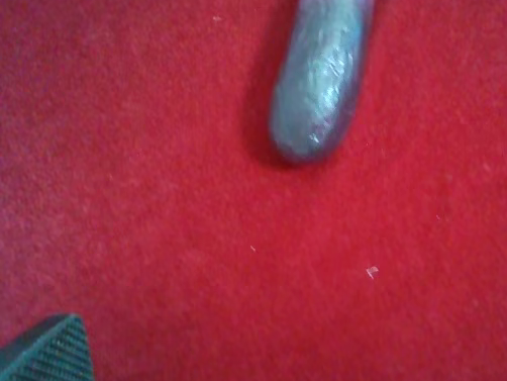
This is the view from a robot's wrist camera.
Along the tool's pointing axis, how far past the tip is the slim purple-to-cream eggplant toy at [319, 78] (m)?
Approximately 0.205 metres
